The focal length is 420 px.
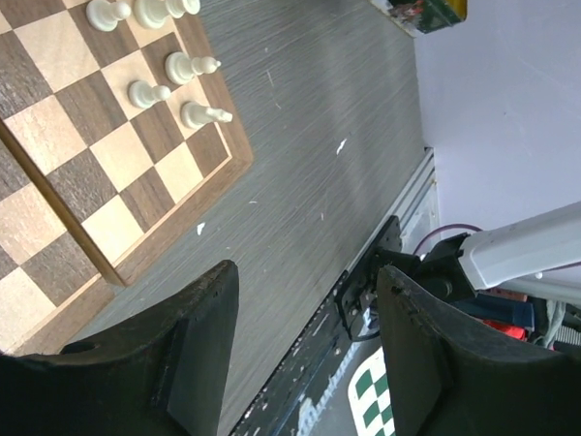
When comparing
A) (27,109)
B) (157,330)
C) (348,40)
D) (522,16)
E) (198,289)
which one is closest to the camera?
(157,330)

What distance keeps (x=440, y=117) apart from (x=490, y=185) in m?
0.16

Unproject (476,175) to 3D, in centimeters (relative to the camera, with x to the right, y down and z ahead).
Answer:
(35.2, -7.9, 76.8)

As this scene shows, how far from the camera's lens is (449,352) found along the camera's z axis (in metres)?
0.07

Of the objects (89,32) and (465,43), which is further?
(465,43)

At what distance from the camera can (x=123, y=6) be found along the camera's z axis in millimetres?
234

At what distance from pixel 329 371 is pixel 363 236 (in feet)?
0.61

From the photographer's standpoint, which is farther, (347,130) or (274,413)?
(347,130)

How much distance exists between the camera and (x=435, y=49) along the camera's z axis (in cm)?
67.0

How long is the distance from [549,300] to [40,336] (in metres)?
0.91

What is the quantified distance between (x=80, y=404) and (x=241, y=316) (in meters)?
0.34

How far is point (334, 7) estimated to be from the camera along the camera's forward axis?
0.46 metres

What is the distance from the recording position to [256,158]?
38.0 cm

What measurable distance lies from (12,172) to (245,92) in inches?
7.98

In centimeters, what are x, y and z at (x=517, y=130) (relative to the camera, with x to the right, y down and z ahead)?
(38.2, -14.7, 68.0)

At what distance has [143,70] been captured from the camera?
0.823ft

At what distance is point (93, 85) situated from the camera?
227mm

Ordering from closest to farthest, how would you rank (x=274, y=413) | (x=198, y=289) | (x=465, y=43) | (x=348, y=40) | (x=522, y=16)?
(x=198, y=289), (x=274, y=413), (x=348, y=40), (x=522, y=16), (x=465, y=43)

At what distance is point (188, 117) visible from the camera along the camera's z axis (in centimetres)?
27.5

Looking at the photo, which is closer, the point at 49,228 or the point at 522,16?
the point at 49,228

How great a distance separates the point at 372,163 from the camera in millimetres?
583

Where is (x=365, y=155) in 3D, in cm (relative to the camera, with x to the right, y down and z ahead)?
(10.2, -8.4, 56.2)

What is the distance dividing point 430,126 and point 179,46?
59.0 centimetres
